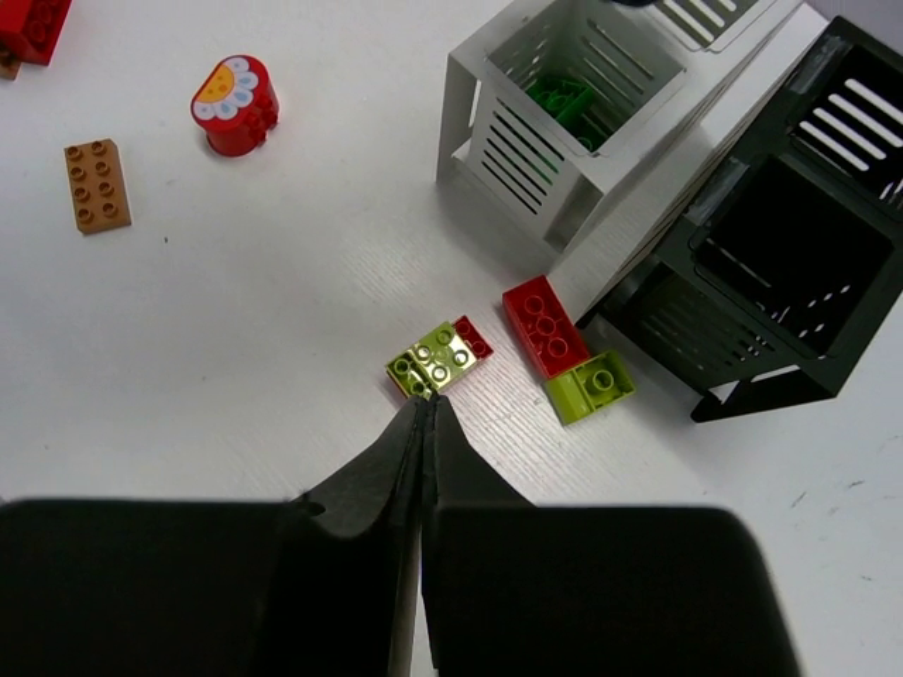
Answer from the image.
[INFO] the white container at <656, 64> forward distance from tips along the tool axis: 22 centimeters
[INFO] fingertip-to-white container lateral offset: right 12 centimeters
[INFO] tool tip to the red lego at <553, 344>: 23 centimeters
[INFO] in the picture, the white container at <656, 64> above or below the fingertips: above
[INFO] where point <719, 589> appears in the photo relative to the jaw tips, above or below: below
